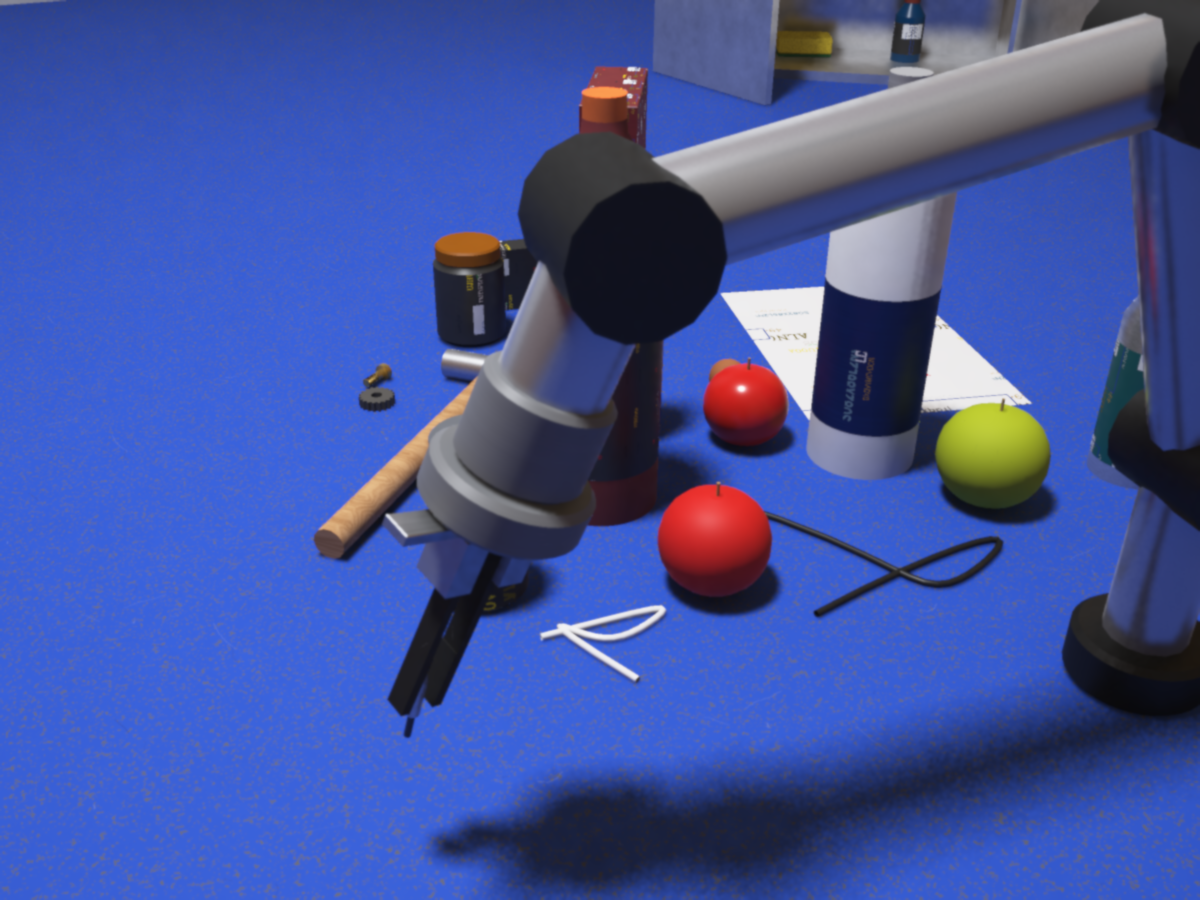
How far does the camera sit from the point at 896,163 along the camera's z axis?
0.472m

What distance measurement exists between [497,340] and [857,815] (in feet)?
2.168

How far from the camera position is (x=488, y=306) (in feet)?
3.719

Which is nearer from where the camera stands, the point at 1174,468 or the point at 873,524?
the point at 1174,468

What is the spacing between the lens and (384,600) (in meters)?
0.801

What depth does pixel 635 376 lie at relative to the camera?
826 mm

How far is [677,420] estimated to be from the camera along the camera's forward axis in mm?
1028

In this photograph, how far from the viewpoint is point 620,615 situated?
782 millimetres

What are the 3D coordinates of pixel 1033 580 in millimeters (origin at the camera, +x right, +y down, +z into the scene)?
(306, 92, 827)

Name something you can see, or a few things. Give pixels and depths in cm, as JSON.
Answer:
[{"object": "bottle", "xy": [878, 334], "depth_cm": 88.0}]

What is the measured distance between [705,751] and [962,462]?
33.1 cm

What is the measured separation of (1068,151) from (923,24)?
188.4cm

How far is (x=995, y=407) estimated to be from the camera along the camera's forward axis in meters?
0.887

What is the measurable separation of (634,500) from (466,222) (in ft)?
2.319

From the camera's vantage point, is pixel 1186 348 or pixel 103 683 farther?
pixel 103 683

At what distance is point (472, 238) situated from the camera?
3.740 ft

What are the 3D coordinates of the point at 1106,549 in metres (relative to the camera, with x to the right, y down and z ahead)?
(0.373, 0.073, 0.861)

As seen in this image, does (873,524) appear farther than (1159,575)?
Yes
